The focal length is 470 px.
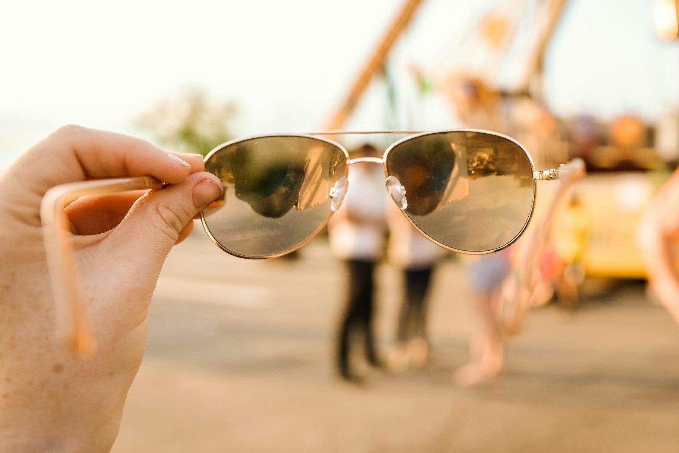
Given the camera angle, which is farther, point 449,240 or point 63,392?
point 449,240

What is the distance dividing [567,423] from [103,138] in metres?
3.08

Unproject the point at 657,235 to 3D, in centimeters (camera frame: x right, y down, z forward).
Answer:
(87, 2, 128)

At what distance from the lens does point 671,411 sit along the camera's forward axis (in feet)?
9.97

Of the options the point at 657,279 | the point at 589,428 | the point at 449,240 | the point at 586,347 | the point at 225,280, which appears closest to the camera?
the point at 449,240

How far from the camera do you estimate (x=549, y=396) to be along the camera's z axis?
10.8 feet

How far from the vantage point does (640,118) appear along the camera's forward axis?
9.79 metres

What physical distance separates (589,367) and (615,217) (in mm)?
3821

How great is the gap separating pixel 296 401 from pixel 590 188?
6.19 m

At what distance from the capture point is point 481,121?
12.8ft

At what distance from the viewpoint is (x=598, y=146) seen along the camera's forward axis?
10125 mm

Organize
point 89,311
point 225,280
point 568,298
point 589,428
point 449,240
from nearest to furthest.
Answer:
point 89,311, point 449,240, point 589,428, point 568,298, point 225,280

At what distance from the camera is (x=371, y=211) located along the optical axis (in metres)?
3.59

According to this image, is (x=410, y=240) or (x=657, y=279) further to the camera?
(x=410, y=240)

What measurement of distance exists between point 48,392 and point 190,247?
13350 millimetres

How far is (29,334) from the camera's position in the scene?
0.68m

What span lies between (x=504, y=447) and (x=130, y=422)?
2.22 metres

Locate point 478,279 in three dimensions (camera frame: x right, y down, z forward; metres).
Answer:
(1.03, 0.39, 3.49)

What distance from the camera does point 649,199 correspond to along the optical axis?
672cm

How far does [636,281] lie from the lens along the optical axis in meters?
7.47

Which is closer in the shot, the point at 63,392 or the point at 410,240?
the point at 63,392

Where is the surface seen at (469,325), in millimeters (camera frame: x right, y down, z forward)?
(1452, 1105, 5281)

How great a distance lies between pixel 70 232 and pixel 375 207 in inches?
113
